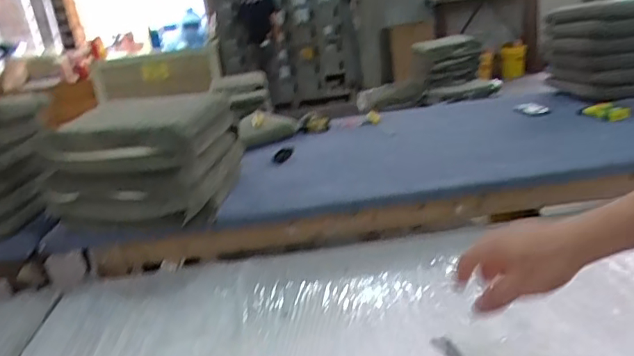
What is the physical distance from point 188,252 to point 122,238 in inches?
7.46

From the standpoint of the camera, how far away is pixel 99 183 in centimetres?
139.9

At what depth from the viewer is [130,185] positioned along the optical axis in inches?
54.96

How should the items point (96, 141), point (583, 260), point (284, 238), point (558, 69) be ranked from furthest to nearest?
1. point (558, 69)
2. point (284, 238)
3. point (96, 141)
4. point (583, 260)

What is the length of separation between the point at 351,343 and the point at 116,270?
0.836 meters

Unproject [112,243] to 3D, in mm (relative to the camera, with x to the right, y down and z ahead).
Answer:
(-596, 189, 1497)

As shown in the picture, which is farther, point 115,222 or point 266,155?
point 266,155

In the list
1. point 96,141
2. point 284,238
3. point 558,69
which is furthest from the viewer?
point 558,69

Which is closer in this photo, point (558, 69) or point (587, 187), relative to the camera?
point (587, 187)

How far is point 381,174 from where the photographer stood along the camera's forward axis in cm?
164.0

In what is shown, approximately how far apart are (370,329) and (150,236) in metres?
0.701

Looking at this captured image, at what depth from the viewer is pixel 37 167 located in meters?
1.391

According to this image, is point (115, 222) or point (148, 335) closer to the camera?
point (148, 335)

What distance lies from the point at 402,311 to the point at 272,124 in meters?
1.338

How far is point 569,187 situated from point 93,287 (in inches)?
55.07

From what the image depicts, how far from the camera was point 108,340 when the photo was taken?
1179 millimetres

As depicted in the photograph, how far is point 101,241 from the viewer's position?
1493mm

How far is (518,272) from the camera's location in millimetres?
510

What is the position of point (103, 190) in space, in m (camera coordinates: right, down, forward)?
(-0.584, 0.033, 1.409)

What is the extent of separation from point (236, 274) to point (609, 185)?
3.698ft

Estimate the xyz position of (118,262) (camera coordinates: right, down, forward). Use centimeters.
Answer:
(-59.7, 25.4, 154.6)

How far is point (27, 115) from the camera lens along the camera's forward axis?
153.6 centimetres

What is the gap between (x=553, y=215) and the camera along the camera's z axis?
1.587 metres
